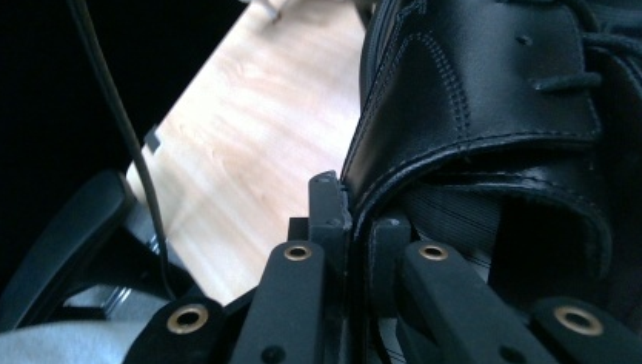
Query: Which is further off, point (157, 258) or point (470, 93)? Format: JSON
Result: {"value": "point (157, 258)"}
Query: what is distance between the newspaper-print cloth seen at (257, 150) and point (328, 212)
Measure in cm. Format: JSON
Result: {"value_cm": null}
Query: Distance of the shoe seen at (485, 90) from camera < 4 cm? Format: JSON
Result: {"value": false}
